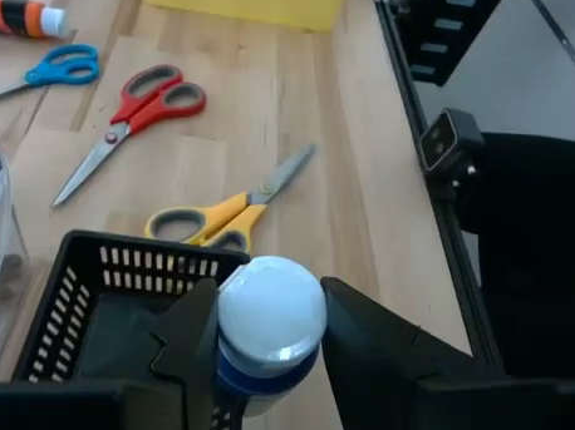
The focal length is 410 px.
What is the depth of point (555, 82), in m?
2.167
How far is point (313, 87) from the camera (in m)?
0.437
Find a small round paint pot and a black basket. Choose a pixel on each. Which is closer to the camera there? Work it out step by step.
Small round paint pot: pixel (268, 321), depth ~ 9.2 cm
Black basket: pixel (98, 295), depth ~ 27.0 cm
Comparison: 9.2 < 27.0
Closer: small round paint pot
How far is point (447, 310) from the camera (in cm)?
30.4
